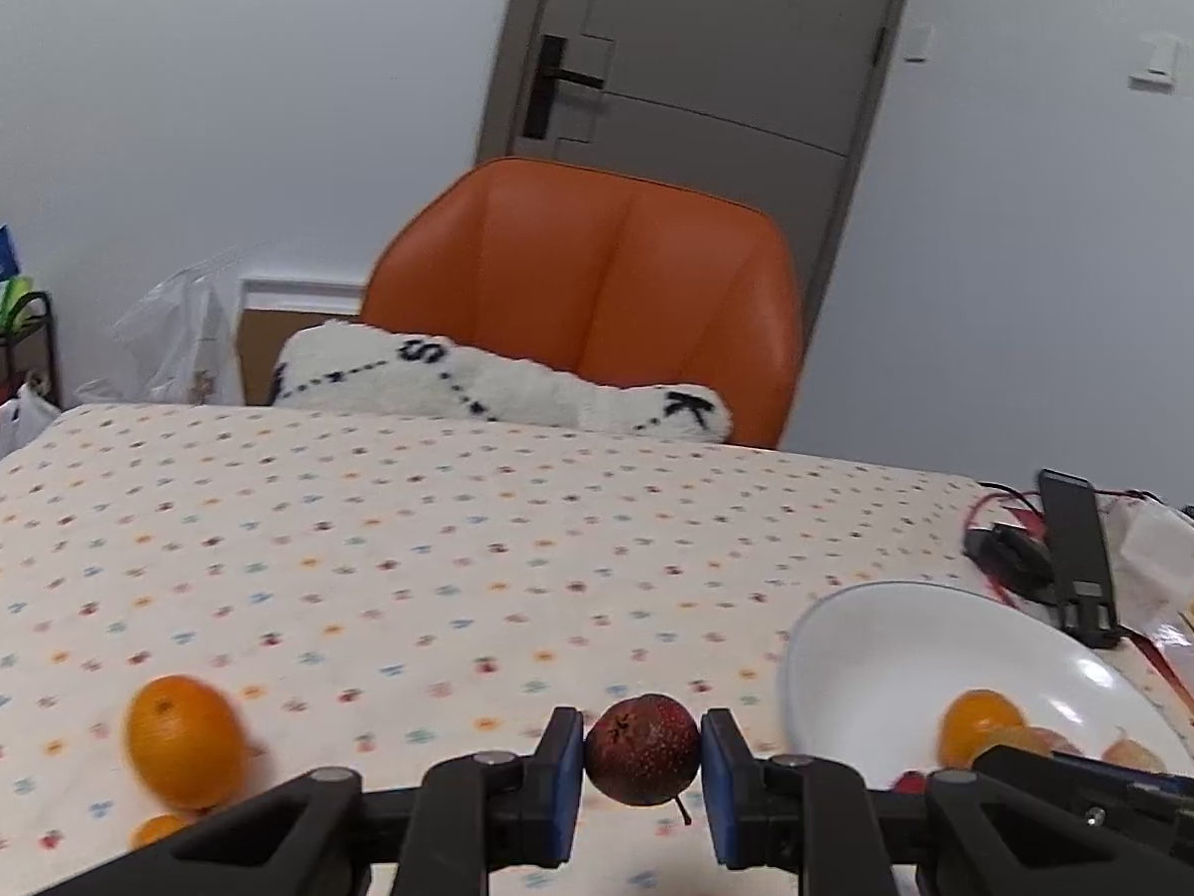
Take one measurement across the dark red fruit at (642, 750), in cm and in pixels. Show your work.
Real span ~ 2.3 cm
Endpoints: (642, 696), (642, 806)
Span in pixels = 806 - 696 = 110 px
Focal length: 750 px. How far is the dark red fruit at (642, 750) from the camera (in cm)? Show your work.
Distance = focal length * real span / span in pixels = 750 * 2.3 / 110 = 15.7 cm
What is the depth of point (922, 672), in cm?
32.2
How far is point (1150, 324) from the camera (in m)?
0.867
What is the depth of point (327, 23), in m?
1.149
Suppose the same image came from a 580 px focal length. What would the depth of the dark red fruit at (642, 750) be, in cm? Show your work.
Distance = focal length * real span / span in pixels = 580 * 2.3 / 110 = 12.1 cm
